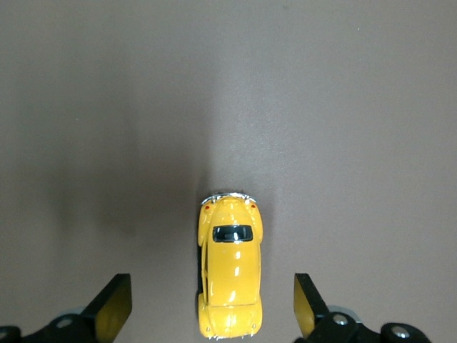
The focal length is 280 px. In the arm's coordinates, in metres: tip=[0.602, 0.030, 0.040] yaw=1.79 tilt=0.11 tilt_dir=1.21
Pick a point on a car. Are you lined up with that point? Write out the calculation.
Car: pixel (230, 276)
Where the gripper would land: (212, 272)
Offset right in the picture ≈ 0.011 m
Offset up in the picture ≈ -0.001 m
Picture right, in the arm's axes = (cos(yaw), sin(yaw)) = (cos(1.79), sin(1.79)) = (-0.217, 0.976)
Picture up, in the arm's axes = (-sin(yaw), cos(yaw)) = (-0.976, -0.217)
Move = offset right × picture right + offset up × picture up = 0.011 × (-0.217, 0.976) + (-0.001) × (-0.976, -0.217) = (-0.001, 0.011) m
New position = tip + move = (0.602, 0.030) + (-0.001, 0.011) = (0.601, 0.041) m
Distance to move = √((-0.001)² + 0.011²) = 0.011 m
Lined up (within 0.02 m)? 0.011 < 0.02, so yes
